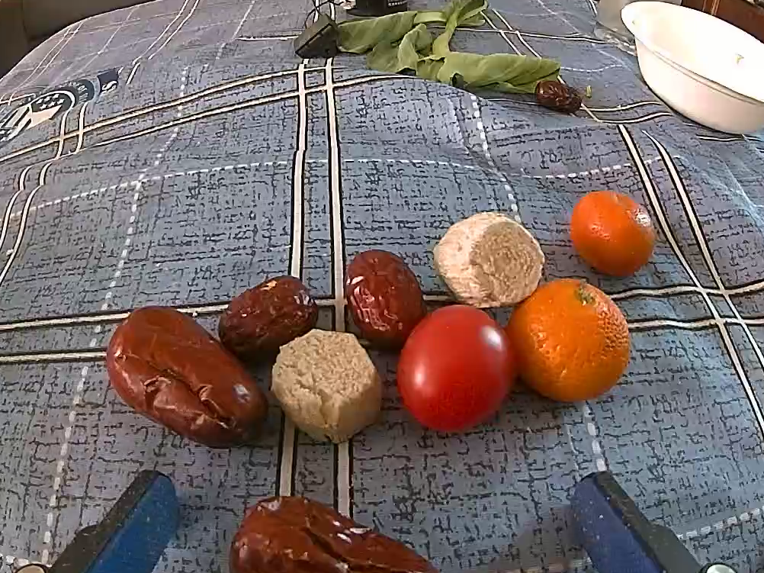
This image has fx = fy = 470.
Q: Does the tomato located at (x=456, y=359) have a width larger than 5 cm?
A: no
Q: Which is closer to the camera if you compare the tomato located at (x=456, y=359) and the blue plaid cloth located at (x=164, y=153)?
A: the tomato
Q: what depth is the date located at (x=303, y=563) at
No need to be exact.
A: 8 cm
